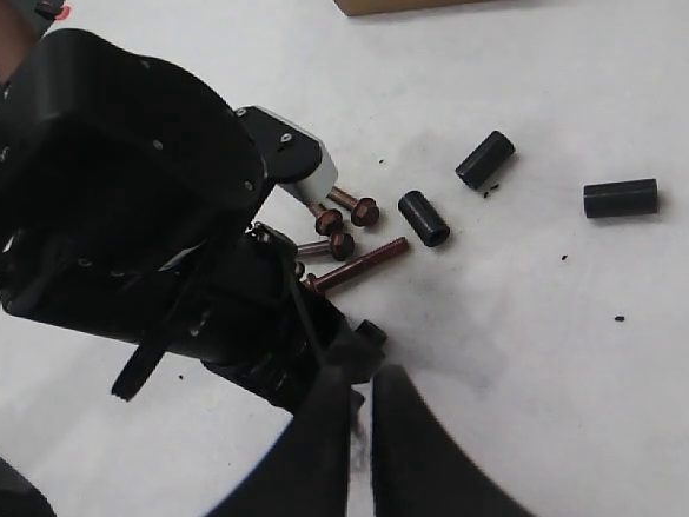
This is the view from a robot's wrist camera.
<question>camera to point (654,80) distance pls
Roughly is fine. Tell me briefly.</question>
<answer>13 in.</answer>
<question>Point (78,448) and point (609,65): which is further from the camera? Answer in a sentence.</question>
<answer>Point (78,448) sits farther back.</answer>
<question>What is the Euclidean distance between point (284,141) and point (277,300)? Roughly is fine. Tell me briefly.</question>
<answer>About 3 in.</answer>
<question>Could you estimate how far point (277,300) is from the camera? Roughly is fine. Answer in a sentence.</question>
<answer>The depth is 10 in.</answer>
